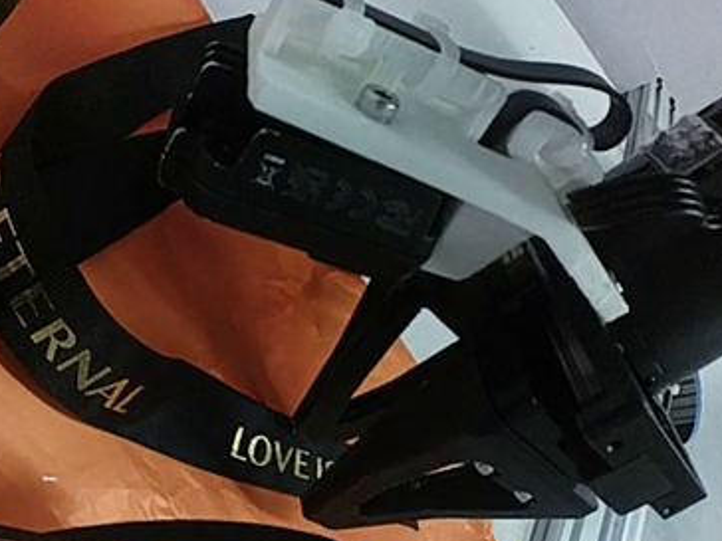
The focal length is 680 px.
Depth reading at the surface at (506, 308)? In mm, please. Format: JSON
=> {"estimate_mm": 145}
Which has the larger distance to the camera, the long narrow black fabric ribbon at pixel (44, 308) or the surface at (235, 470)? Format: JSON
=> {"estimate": "surface at (235, 470)"}
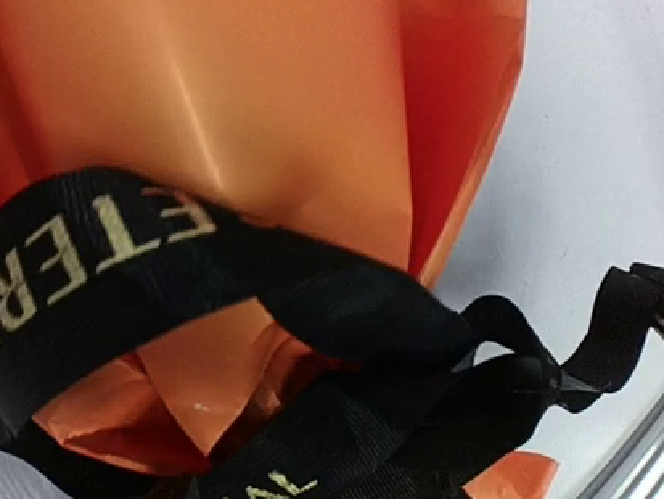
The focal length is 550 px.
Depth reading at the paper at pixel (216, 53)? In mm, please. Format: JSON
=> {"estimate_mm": 85}
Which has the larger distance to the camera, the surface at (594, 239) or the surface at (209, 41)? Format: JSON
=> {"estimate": "surface at (594, 239)"}
